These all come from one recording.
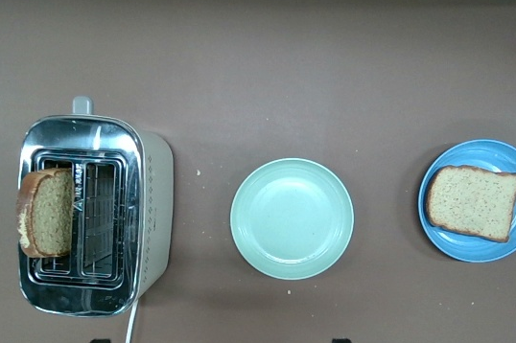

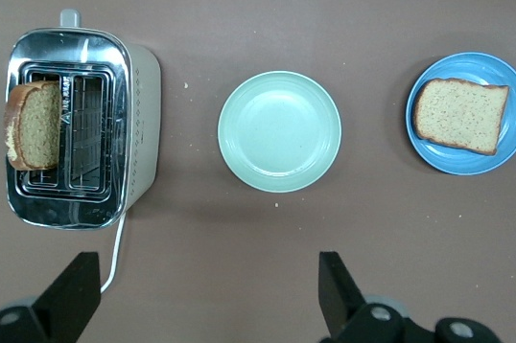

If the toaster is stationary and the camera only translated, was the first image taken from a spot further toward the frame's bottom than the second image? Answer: no
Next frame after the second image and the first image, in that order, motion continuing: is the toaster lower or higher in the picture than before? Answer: lower
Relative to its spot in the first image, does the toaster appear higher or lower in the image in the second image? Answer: higher
